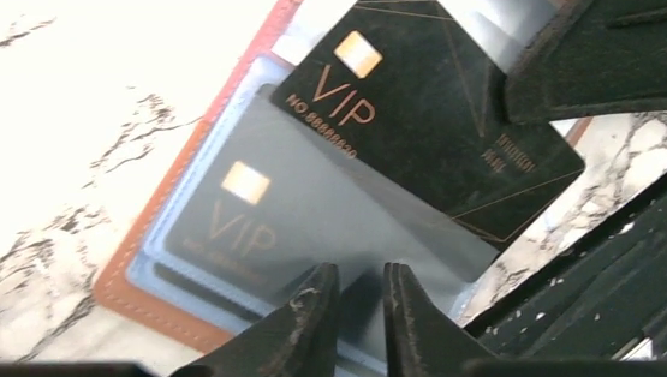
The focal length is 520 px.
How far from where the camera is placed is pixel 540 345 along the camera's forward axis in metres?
0.18

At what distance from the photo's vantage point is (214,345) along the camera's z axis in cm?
16.1

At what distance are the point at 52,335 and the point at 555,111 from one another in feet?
0.51

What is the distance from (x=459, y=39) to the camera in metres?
0.15

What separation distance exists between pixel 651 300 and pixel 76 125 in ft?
0.69

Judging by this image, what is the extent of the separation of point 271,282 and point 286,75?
2.46 inches

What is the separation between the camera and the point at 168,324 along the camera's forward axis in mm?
159

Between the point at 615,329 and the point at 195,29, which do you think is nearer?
the point at 195,29

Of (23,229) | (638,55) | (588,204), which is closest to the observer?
(638,55)

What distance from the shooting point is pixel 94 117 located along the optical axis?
151mm

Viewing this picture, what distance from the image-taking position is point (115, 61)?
15.0cm

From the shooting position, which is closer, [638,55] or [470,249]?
[638,55]

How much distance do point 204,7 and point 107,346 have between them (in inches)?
4.01

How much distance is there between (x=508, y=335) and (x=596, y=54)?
104mm

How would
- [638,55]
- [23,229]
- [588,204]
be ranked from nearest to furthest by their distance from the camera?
1. [638,55]
2. [23,229]
3. [588,204]

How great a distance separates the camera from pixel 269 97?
0.505 feet

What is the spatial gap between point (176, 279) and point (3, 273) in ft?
0.15

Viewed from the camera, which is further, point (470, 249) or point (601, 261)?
point (601, 261)

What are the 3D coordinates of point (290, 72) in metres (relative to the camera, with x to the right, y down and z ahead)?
(-0.012, -0.034, 0.158)

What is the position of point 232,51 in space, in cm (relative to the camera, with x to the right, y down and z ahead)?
(-2.8, -3.9, 15.5)

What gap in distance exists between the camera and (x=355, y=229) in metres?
0.16

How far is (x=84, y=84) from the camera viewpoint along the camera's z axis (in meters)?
0.15

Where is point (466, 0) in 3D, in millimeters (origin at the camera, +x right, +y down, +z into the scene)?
(43, -60, 165)
